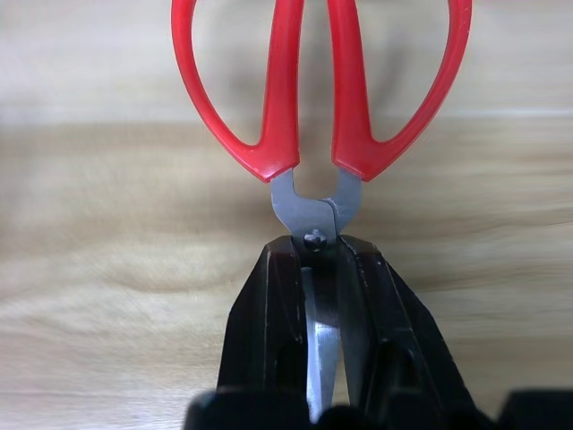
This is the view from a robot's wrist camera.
<question>From the camera's point of view, which is nearer: the pivot located at (313, 238) or the spot at (38, 73)? Use a full sentence.</question>
<answer>Between the pivot located at (313, 238) and the spot at (38, 73), the one that comes first in depth is the pivot located at (313, 238).</answer>
<question>Ranking the spot at (348, 361) and the spot at (91, 367) by distance from the camera, which comes out farther? Use a full sentence.</question>
<answer>As for the spot at (348, 361) and the spot at (91, 367), the farther away is the spot at (91, 367).</answer>
<question>So how far away from us is the spot at (92, 356) in this picture? Use a full sentence.</question>
<answer>The range from the camera to the spot at (92, 356) is 0.135m.</answer>
